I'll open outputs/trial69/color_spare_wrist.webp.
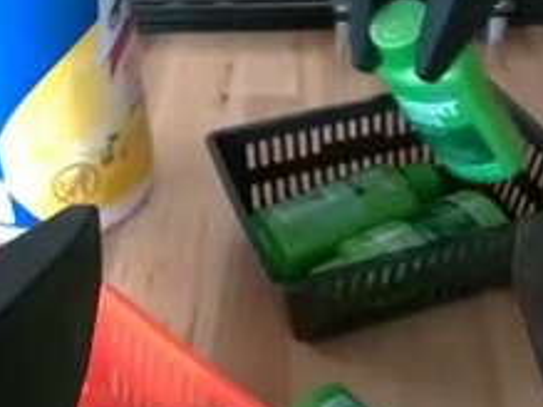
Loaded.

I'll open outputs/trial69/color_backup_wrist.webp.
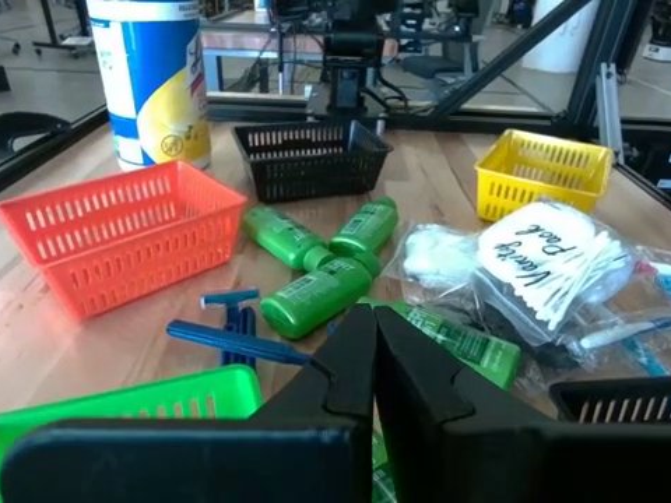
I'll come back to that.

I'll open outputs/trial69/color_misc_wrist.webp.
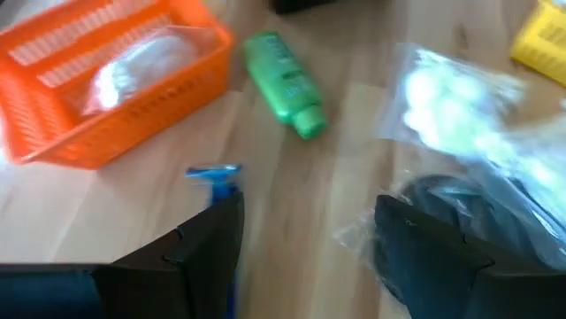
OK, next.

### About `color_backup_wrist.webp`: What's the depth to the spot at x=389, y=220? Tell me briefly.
Close to 0.413 m.

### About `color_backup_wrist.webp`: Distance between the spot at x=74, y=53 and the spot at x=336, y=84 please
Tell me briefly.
Around 5.813 m.

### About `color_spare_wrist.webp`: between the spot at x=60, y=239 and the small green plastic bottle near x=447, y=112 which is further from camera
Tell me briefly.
I'd go with the small green plastic bottle near x=447, y=112.

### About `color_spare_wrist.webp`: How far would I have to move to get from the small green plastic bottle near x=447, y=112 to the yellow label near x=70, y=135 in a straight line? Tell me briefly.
Roughly 0.183 m in a straight line.

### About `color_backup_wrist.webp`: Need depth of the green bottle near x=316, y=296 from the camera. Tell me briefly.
The depth is 0.311 m.

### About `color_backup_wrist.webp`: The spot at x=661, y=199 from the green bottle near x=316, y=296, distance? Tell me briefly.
~0.463 m

